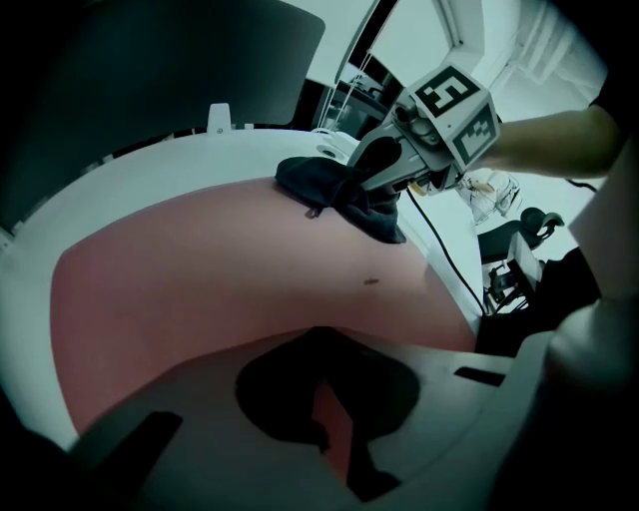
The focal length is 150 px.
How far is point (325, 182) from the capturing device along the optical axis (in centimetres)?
15.8

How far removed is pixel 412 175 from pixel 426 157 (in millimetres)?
24

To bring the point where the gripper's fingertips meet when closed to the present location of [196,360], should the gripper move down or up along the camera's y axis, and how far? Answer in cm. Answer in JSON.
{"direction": "down", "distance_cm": 2.6}

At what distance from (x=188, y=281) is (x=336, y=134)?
403 mm

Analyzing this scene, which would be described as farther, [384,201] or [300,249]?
[384,201]

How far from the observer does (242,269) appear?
0.342ft

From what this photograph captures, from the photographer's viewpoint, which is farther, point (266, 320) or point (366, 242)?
point (366, 242)

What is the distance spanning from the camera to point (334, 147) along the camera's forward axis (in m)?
0.321

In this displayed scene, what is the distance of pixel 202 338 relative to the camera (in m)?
0.072

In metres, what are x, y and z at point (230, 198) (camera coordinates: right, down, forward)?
(-0.090, -0.058, 0.134)

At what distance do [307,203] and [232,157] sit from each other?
13.4cm

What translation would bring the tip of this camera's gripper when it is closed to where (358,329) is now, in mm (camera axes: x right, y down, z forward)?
(24, 7, 2)

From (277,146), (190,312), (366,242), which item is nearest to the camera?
(190,312)

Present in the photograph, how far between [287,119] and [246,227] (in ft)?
0.973

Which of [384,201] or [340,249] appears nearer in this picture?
[340,249]

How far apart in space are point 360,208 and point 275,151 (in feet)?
0.577

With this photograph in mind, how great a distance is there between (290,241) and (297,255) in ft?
0.053

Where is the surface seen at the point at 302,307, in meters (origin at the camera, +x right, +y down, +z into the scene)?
(-0.013, 0.038, 0.106)

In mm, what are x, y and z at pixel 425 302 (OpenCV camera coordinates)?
(126, 57, 153)

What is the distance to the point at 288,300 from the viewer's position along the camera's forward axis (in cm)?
10.5

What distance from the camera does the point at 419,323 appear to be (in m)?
0.138

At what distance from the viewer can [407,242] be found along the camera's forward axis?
0.677ft

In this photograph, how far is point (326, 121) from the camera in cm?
54.0

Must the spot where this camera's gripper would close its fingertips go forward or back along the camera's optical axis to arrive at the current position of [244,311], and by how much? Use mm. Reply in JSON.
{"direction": "back", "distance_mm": 20}

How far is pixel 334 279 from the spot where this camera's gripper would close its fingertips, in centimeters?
3.7

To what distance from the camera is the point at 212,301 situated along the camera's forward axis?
0.281 feet

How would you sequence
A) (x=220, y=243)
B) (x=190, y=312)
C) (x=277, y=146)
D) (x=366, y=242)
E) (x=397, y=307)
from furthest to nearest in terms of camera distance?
1. (x=277, y=146)
2. (x=366, y=242)
3. (x=397, y=307)
4. (x=220, y=243)
5. (x=190, y=312)
